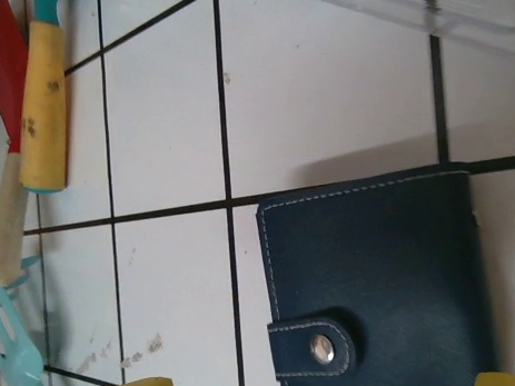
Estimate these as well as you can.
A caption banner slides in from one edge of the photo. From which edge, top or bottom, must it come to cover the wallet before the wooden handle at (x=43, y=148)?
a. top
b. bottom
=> b
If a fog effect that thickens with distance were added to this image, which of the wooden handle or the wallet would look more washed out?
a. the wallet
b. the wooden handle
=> b
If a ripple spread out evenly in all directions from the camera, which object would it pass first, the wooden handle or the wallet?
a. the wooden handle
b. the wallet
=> b
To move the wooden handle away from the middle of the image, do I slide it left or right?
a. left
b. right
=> a
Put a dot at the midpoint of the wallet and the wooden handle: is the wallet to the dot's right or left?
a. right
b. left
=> a
